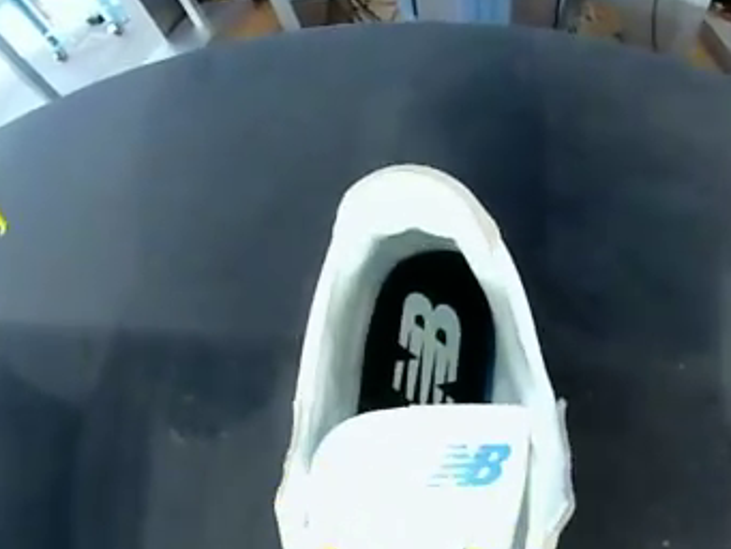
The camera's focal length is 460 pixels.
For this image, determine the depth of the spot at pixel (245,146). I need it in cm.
~32.9 cm
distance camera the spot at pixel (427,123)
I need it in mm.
~303 mm
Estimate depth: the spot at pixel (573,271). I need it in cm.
~24.0 cm
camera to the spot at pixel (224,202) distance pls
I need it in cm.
~31.0 cm
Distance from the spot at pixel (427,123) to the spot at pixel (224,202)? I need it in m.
~0.150 m
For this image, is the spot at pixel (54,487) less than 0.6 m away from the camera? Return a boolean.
True
